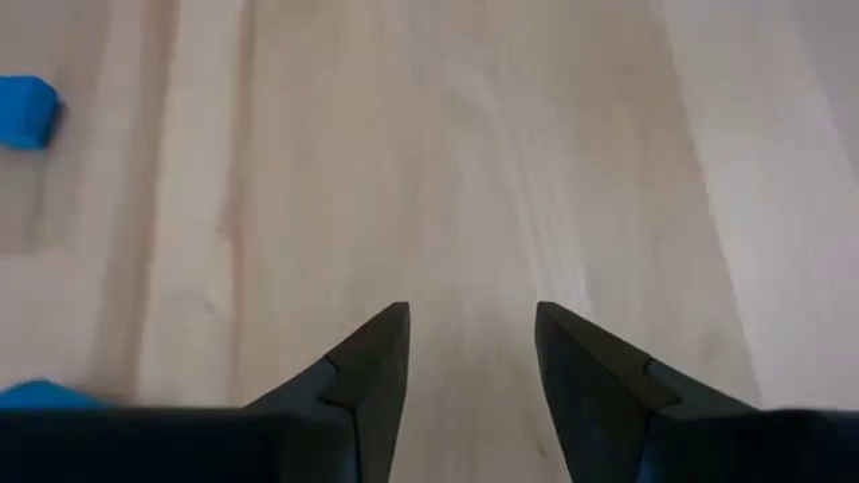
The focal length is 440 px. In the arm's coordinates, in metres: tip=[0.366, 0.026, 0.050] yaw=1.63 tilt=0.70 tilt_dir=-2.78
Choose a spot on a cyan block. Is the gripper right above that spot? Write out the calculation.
Cyan block: pixel (28, 94)
Where the gripper would land: (495, 338)
Gap right in the picture ≈ -0.221 m
Gap up in the picture ≈ 0.118 m
Picture right, in the arm's axes = (cos(yaw), sin(yaw)) = (cos(1.63), sin(1.63)) = (-0.059, 0.998)
Picture up, in the arm's axes = (-sin(yaw), cos(yaw)) = (-0.998, -0.059)
Move = gap right · picture right + gap up · picture up = -0.221 · (-0.059, 0.998) + 0.118 · (-0.998, -0.059) = (-0.105, -0.228) m
Target = tip + move = (0.366, 0.026) + (-0.105, -0.228) = (0.261, -0.202) m
Length of the move = √((-0.105)² + (-0.228)²) = 0.251 m
Lined up (within 0.02 m)? 0.251 ≥ 0.02, so no
